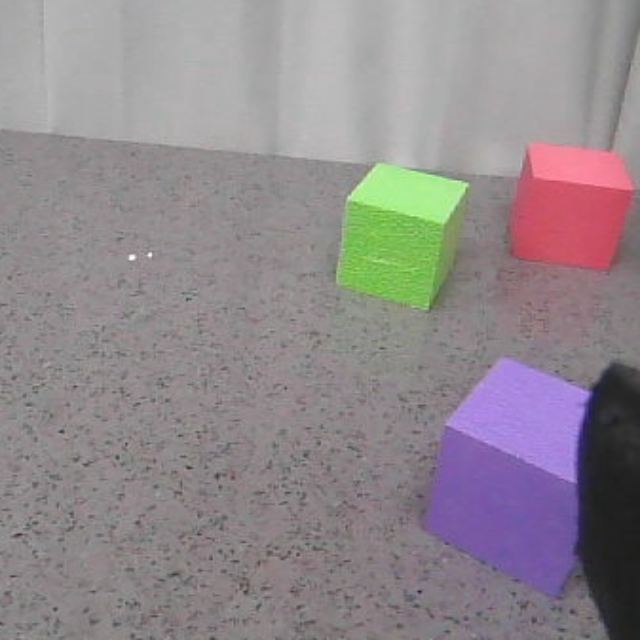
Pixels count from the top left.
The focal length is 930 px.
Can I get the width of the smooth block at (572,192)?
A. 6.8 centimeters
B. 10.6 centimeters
A. 6.8 centimeters

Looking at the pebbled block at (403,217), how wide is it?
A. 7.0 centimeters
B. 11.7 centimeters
A. 7.0 centimeters

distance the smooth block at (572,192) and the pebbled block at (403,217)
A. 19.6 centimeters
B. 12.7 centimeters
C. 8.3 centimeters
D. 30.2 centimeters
B. 12.7 centimeters

